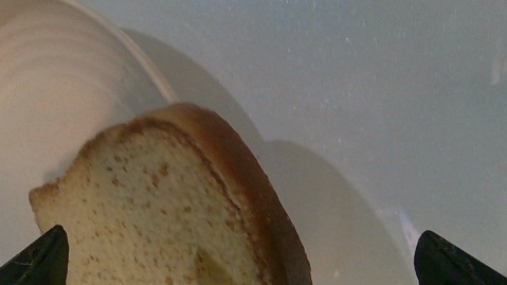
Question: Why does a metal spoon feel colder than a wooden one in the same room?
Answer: Metal conducts heat away from your hand faster than wood does.

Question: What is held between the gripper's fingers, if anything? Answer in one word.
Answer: Bread

Question: Measure the sideways offset of the bread @ x=185, y=262 from the jaws. (in inches)
Answer: Left: 0.6 inches

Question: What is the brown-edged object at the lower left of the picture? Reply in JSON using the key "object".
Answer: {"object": "slice of bread"}

Question: How far to go forward till I'm level with the bread @ x=185, y=262 in inches?
Answer: Around 0.9 inches

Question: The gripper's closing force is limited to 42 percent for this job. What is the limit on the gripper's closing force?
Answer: The closing force is limited to 42 percent.

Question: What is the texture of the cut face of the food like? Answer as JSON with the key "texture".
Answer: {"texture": "speckled with small pores"}

